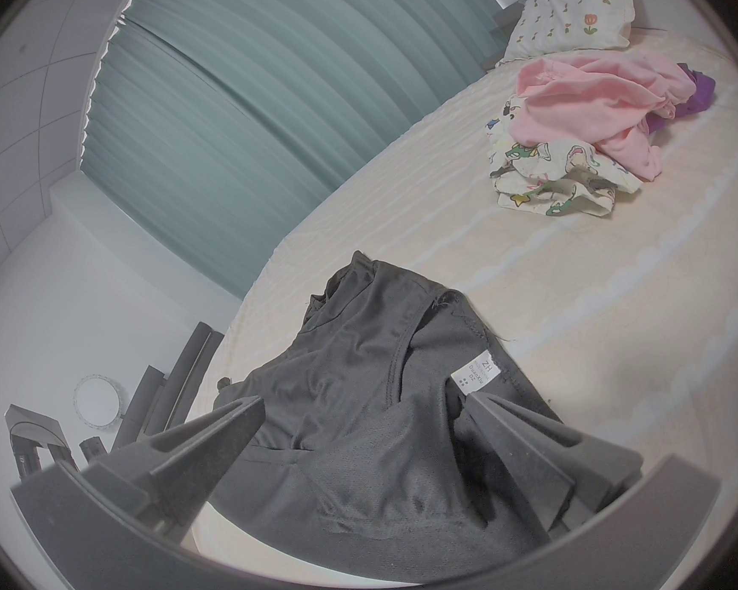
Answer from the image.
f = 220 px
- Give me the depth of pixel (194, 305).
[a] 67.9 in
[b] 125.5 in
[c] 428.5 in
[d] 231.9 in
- a
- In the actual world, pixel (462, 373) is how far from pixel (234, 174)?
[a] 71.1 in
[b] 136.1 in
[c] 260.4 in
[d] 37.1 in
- a
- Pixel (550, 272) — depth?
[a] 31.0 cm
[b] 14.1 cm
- b
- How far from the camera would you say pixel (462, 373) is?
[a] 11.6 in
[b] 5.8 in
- b
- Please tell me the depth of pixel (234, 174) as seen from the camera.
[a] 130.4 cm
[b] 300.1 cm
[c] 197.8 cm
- a
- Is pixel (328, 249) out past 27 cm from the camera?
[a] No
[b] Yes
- b
